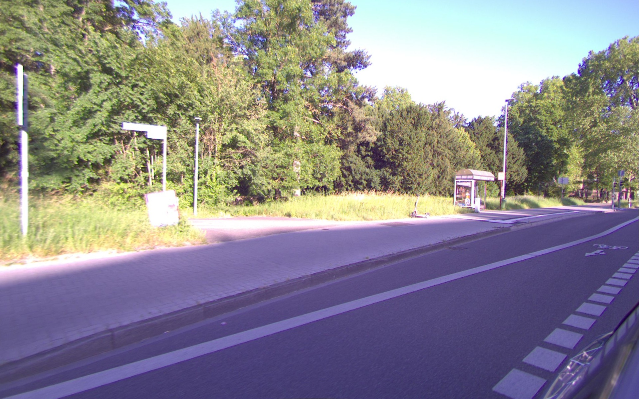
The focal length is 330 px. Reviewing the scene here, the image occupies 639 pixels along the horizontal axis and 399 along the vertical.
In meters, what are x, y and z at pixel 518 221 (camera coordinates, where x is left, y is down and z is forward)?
(-9.41, 1.16, 15.32)

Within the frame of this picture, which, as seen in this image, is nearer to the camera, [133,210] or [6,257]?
[6,257]

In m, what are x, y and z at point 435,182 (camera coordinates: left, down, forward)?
(-20.25, -2.14, 55.59)

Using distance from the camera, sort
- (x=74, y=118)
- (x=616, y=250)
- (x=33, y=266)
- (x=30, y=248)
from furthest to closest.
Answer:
(x=74, y=118), (x=616, y=250), (x=30, y=248), (x=33, y=266)

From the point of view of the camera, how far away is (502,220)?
15.3 meters

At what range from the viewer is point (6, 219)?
6085 millimetres

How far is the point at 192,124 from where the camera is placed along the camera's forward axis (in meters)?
18.0

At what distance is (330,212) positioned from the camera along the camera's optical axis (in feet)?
50.8

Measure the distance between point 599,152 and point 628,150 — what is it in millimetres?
3420

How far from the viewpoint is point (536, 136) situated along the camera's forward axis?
70.5m

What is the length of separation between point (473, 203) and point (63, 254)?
2316 cm

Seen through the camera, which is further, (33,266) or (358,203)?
(358,203)

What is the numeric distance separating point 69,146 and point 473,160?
54.5 metres

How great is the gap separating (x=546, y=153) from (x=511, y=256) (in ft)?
254

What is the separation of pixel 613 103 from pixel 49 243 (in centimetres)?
7624

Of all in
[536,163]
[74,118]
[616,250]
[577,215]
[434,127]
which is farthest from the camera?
[536,163]

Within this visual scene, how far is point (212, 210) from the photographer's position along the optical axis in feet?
57.0

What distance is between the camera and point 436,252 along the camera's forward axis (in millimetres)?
8491

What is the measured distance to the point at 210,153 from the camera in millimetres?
20368

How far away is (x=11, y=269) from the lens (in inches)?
212

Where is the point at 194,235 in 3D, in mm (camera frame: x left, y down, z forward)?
(3072, 985, 8383)

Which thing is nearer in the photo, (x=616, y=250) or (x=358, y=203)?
(x=616, y=250)

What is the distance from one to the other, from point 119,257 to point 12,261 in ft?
5.27
